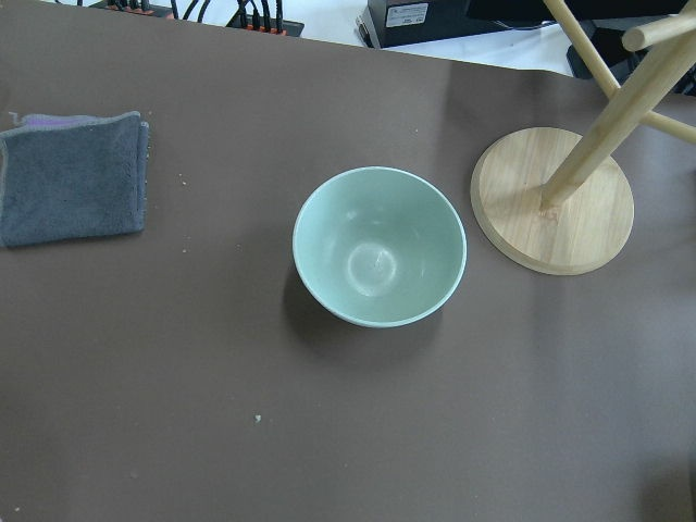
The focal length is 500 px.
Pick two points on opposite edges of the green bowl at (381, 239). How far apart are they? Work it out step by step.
Actual span: about 13.3 cm
Edges: (293, 246), (465, 246)
Apparent span = 465 - 293 = 172 px
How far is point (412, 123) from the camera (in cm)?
49.7
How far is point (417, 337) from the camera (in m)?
0.418
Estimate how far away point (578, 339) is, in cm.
42.3
